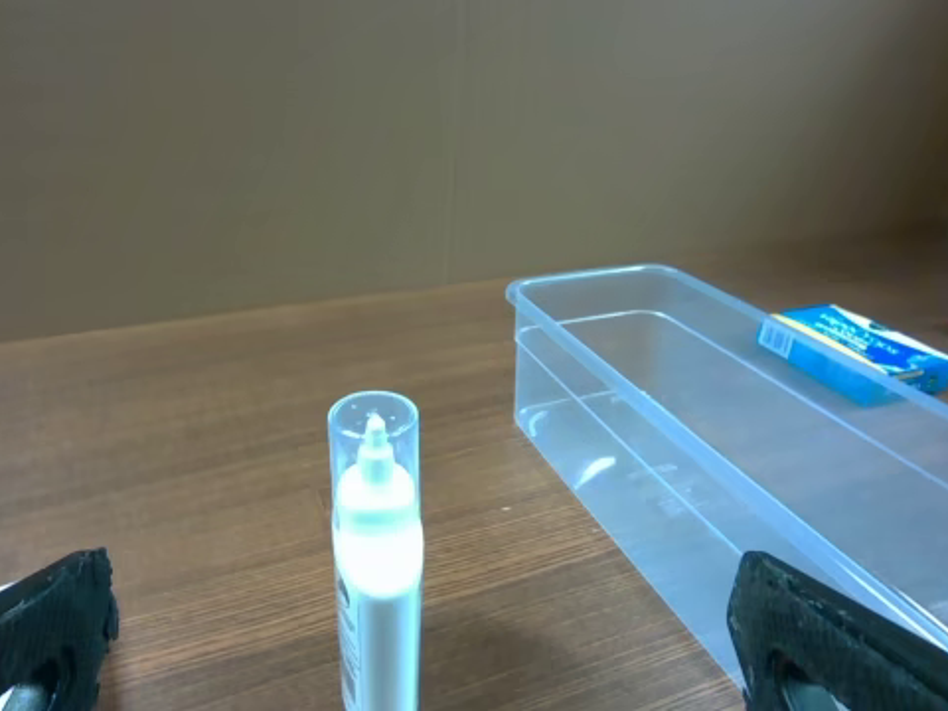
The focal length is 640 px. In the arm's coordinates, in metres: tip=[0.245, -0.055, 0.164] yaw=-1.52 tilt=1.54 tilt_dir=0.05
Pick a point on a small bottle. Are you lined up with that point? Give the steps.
Small bottle: pixel (366, 474)
Going straight down, the gripper lands: below the image
Offset right in the image ≈ -0.015 m
Offset up in the image ≈ 0.076 m
Image right, in the arm's axes = (cos(yaw), sin(yaw)) = (cos(-1.52), sin(-1.52)) = (0.051, -0.999)
Image up, in the arm's axes = (-sin(yaw), cos(yaw)) = (0.999, 0.051)
Move = offset right · image right + offset up · image up = -0.015 · (0.051, -0.999) + 0.076 · (0.999, 0.051) = (0.075, 0.019) m
Goal = tip + move = (0.245, -0.055) + (0.075, 0.019) = (0.320, -0.036) m
Length of the move = √(0.075² + 0.019²) = 0.077 m
Lined up (within 0.02 m)? 0.077 ≥ 0.02, so no
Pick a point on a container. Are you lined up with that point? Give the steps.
Container: pixel (715, 455)
Going straight down, the gripper lands: below the image
Offset right in the image ≈ 0.116 m
Offset up in the image ≈ 0.137 m
Image right, in the arm's axes = (cos(yaw), sin(yaw)) = (cos(-1.52), sin(-1.52)) = (0.051, -0.999)
Image up, in the arm's axes = (-sin(yaw), cos(yaw)) = (0.999, 0.051)
Move = offset right · image right + offset up · image up = 0.116 · (0.051, -0.999) + 0.137 · (0.999, 0.051) = (0.143, -0.109) m
Goal = tip + move = (0.245, -0.055) + (0.143, -0.109) = (0.388, -0.164) m
Length of the move = √(0.143² + (-0.109)²) = 0.180 m
Lined up (within 0.02 m)? 0.180 ≥ 0.02, so no
